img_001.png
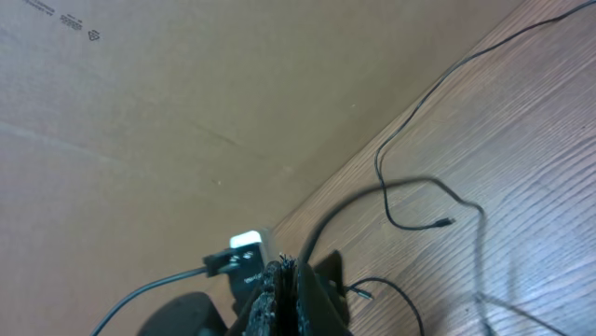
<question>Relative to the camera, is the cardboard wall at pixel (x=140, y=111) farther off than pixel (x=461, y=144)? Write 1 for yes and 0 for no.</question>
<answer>0</answer>
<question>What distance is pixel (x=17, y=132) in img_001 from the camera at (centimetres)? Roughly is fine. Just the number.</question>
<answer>43</answer>
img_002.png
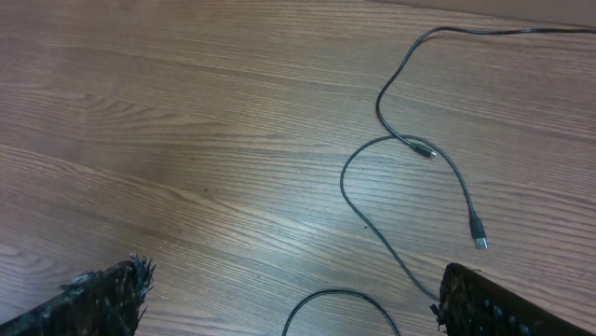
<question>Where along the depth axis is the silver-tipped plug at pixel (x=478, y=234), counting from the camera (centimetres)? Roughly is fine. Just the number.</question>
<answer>40</answer>
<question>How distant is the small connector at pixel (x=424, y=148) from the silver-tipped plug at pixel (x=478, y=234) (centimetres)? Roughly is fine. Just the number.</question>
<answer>14</answer>
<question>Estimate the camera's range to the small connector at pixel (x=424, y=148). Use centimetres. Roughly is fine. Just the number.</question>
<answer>43</answer>
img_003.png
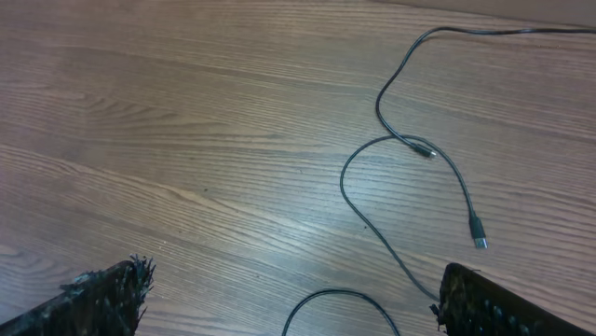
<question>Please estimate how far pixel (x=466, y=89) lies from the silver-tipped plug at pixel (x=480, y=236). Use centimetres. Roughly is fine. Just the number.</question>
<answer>21</answer>
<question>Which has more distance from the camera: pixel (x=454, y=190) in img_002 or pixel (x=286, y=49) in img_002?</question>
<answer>pixel (x=286, y=49) in img_002</answer>
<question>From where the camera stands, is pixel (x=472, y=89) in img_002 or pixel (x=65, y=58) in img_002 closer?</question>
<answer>pixel (x=472, y=89) in img_002</answer>
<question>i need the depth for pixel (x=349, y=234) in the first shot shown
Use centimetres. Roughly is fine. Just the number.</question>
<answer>63</answer>
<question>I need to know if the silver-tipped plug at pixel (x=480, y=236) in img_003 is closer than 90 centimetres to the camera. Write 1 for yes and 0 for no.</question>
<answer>1</answer>
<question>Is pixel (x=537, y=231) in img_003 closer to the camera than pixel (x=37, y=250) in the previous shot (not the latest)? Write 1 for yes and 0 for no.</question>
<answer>1</answer>
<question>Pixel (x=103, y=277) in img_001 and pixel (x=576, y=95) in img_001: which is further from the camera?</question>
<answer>pixel (x=103, y=277) in img_001</answer>
